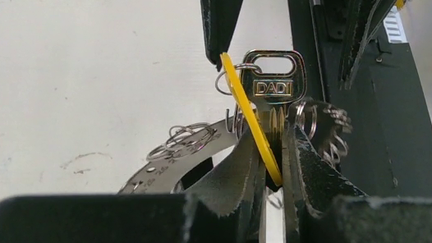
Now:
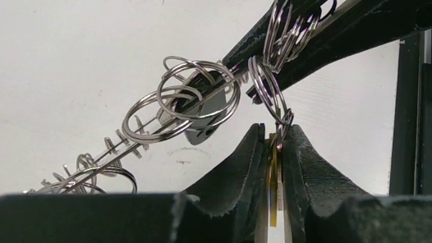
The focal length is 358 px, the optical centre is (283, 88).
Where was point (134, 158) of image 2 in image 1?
[21, 183]
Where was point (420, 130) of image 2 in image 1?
[323, 72]
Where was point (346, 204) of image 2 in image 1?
on the gripper
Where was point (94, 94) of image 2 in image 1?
out of view
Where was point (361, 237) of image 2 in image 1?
on the gripper
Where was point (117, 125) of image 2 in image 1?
out of view
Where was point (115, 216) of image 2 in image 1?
on the gripper
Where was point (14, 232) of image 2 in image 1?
on the gripper
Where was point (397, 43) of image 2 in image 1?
out of view
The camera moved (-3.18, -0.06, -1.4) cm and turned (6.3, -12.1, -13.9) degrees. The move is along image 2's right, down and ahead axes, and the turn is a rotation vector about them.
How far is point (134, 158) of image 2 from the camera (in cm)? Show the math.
Same point in image 1: (21, 183)
Lens distortion: too large to triangulate
Estimated depth ≈ 38.9 cm
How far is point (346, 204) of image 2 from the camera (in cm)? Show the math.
Same point in image 1: it moves with the camera, so can't triangulate
Estimated depth ≈ 3.4 cm
